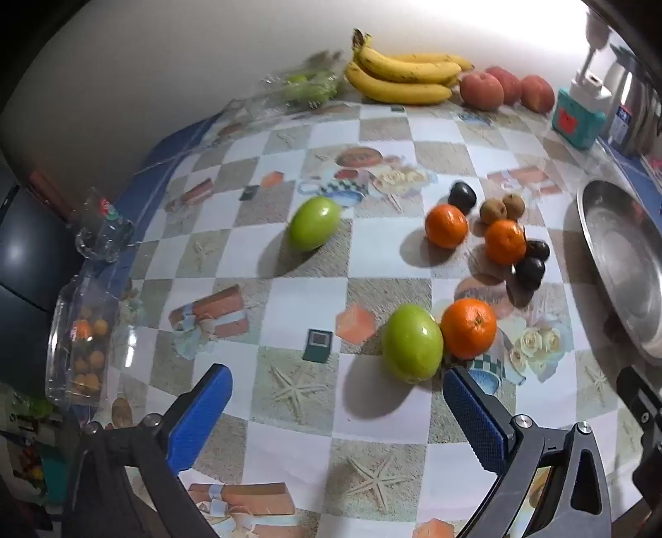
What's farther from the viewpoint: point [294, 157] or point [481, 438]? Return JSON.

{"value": "point [294, 157]"}

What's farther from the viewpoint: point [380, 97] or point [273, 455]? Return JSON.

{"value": "point [380, 97]"}

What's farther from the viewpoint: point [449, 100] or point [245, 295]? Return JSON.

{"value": "point [449, 100]"}

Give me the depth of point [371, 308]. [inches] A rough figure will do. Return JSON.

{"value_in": 7}

